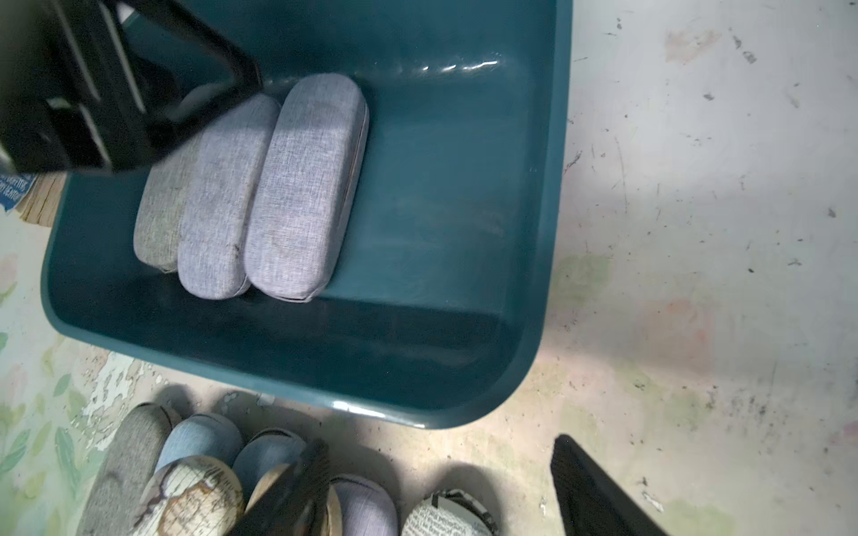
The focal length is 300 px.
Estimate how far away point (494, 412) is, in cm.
19.4
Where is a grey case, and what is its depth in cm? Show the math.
Location: (308, 183)
Edge pixels: (278, 298), (335, 74)
Size in the image = √((335 − 278)² + (298 − 74)²) = 231 px
Actual size ≈ 15.7 cm
Distance from the camera = focal length × actual size ÷ size in the image = 300 × 15.7 ÷ 231 = 20.4 cm
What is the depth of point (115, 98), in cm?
9.2
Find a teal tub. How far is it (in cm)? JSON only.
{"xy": [412, 347], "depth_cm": 20.7}
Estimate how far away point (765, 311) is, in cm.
16.6
